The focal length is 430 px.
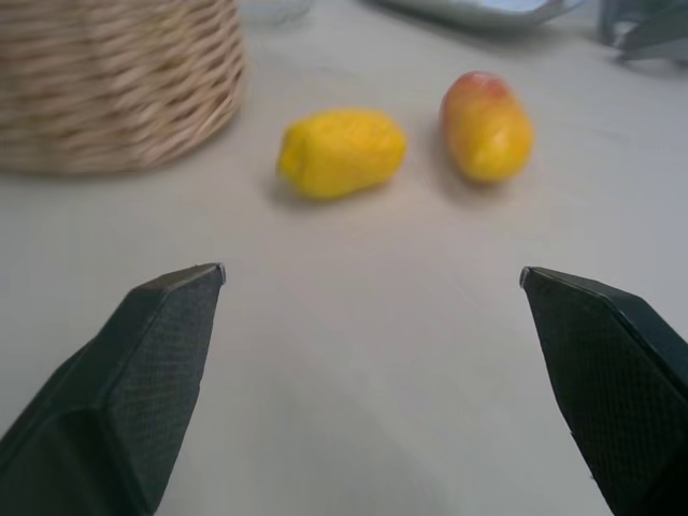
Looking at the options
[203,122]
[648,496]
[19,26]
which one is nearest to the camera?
[648,496]

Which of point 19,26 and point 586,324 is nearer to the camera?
point 586,324

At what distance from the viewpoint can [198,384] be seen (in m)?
0.086

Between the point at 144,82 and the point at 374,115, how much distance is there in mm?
123

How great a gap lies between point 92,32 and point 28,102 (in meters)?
0.047

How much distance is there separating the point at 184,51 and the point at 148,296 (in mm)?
198

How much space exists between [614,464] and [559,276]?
3.6 centimetres

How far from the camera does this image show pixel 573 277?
0.085 metres

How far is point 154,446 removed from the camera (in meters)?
0.065

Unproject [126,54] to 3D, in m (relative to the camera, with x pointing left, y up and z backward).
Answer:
(0.100, 0.096, -0.199)

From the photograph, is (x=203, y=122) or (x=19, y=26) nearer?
(x=19, y=26)

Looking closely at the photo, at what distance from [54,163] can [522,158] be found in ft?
0.866

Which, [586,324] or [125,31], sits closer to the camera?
[586,324]

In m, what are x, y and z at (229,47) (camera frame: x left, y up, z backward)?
(0.066, 0.126, -0.254)

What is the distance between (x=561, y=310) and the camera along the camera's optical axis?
0.275 feet

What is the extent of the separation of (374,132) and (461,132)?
58mm

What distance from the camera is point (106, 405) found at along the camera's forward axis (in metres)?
0.054

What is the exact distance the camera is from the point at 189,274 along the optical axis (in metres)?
0.085

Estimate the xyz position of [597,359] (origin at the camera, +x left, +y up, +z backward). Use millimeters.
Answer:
(-44, -17, -71)

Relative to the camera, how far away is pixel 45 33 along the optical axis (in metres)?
0.181

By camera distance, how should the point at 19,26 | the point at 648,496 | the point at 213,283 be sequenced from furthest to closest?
the point at 19,26, the point at 213,283, the point at 648,496

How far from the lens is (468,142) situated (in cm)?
25.2

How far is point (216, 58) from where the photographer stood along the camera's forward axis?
0.808 ft
